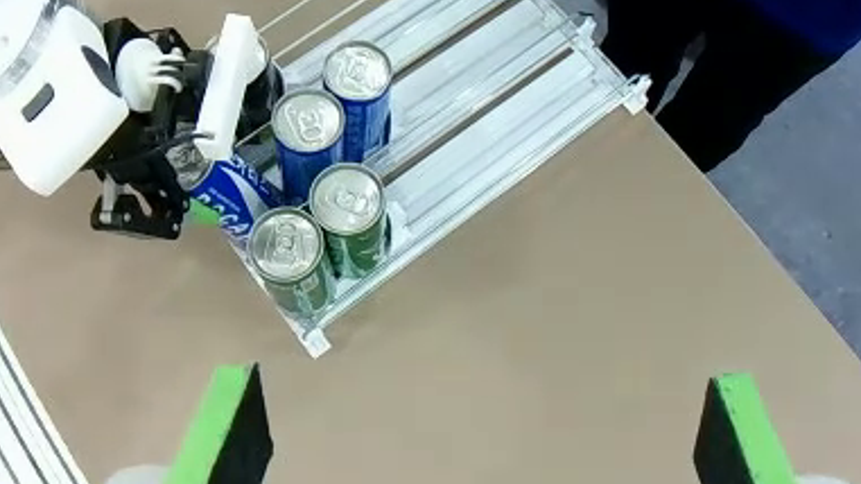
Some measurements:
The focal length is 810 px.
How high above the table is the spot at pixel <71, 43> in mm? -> 328
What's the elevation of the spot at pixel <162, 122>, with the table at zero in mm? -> 288
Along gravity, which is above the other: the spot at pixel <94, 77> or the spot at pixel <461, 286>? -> spot at pixel <94, 77>
